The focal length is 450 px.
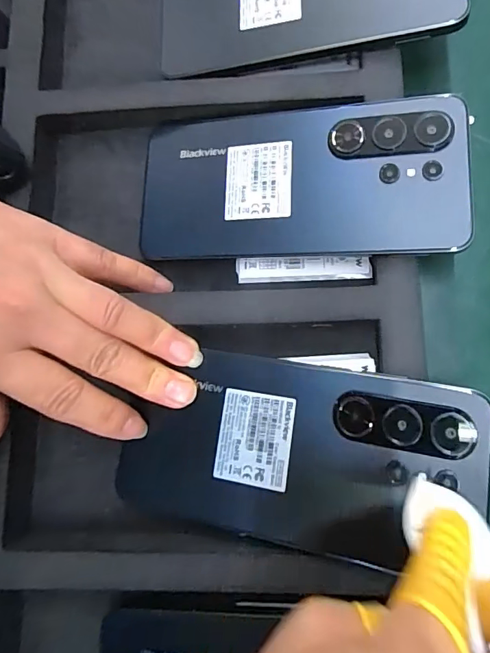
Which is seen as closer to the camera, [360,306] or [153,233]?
[360,306]

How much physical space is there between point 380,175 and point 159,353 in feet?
0.446

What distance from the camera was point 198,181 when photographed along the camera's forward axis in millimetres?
239

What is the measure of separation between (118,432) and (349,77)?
0.210 metres

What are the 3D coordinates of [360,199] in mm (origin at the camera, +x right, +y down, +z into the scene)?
(56, -61, 204)

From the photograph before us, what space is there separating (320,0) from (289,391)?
204mm

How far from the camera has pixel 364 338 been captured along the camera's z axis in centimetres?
22.9

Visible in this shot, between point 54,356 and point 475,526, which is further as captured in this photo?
point 54,356

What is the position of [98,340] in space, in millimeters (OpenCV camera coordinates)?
(-63, 4, 213)

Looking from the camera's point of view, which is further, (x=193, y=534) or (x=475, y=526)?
(x=193, y=534)

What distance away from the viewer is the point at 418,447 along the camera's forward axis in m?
0.190

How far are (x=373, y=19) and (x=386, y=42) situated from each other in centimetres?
1.3

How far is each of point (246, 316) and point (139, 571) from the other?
0.121m

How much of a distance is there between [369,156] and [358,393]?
0.367 feet

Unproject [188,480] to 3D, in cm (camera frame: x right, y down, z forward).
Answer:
(-2.4, 7.1, 23.2)

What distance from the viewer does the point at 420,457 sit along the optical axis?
0.624ft

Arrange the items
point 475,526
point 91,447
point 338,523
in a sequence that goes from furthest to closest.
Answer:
point 91,447, point 338,523, point 475,526

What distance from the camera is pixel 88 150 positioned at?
26.9 centimetres

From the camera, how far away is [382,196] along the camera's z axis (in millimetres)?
200

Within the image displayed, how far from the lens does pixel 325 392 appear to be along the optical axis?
20.7 cm

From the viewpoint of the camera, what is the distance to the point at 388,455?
0.643 ft

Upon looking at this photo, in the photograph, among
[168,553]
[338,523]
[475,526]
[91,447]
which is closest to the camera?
[475,526]

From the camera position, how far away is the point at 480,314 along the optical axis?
0.226 m
